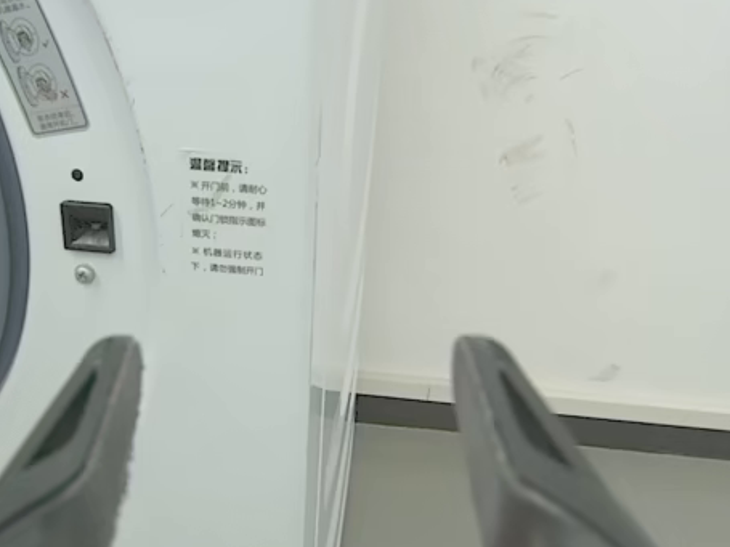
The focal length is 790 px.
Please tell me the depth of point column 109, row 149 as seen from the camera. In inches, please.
12 inches from the camera.
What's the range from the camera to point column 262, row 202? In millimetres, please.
It's about 298 millimetres away.
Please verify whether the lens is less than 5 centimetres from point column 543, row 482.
no
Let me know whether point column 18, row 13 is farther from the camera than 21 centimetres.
yes
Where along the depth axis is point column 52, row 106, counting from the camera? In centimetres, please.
Approximately 31 centimetres.
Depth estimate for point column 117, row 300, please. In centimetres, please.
Around 34 centimetres.
